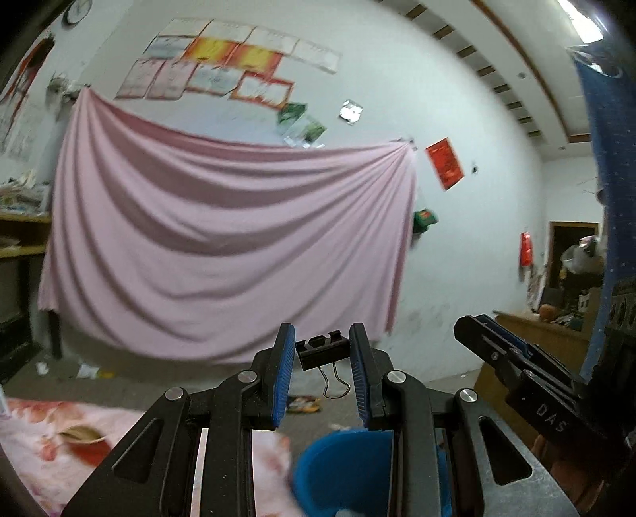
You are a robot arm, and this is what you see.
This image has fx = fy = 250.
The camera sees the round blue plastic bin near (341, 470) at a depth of 370 mm.
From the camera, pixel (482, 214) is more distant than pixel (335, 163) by 552 mm.
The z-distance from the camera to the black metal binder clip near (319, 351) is 109 mm.
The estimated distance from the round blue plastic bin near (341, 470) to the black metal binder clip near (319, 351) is 457 mm.
